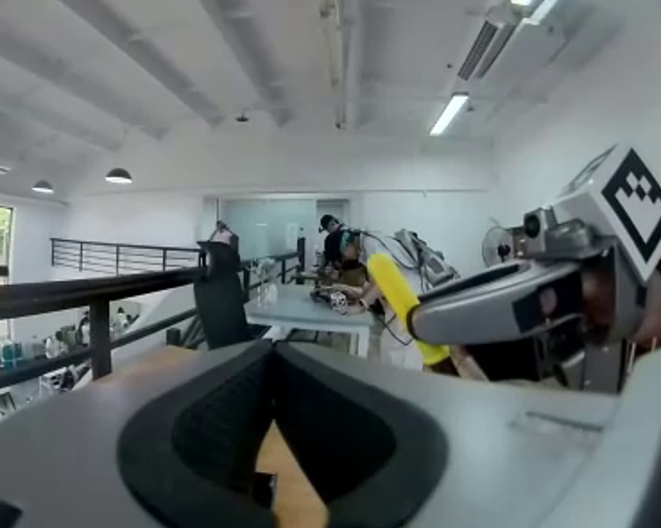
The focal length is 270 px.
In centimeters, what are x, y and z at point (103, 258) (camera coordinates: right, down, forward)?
(-519.7, 9.6, 492.5)

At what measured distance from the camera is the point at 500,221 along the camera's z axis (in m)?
4.845

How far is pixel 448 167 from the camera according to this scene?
491.5 centimetres

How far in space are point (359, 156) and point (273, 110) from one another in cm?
183.8

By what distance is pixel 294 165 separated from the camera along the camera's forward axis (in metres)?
4.937

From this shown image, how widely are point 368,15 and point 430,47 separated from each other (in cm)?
94.5

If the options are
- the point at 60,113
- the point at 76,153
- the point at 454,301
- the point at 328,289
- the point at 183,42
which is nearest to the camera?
the point at 454,301

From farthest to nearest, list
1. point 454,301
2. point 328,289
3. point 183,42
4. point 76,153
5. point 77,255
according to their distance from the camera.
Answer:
1. point 77,255
2. point 76,153
3. point 183,42
4. point 328,289
5. point 454,301

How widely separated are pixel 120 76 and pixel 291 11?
291.8 centimetres

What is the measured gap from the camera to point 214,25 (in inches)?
78.04

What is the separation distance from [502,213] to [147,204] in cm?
713.9

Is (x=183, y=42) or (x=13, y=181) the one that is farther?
(x=13, y=181)

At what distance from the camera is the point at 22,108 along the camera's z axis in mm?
2212

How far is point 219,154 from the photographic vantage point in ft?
15.913

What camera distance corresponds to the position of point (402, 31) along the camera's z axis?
2421 mm

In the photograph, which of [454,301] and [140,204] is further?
[140,204]

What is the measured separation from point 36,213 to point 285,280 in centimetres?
644.3

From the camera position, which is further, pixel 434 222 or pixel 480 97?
pixel 434 222

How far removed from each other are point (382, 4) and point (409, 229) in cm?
369.1

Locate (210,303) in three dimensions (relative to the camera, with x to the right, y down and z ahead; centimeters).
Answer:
(-46.1, 16.9, 100.3)

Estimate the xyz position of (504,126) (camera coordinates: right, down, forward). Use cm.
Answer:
(326.6, -228.9, 429.6)

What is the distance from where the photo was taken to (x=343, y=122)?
459.5cm

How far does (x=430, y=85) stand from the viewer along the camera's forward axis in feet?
11.452
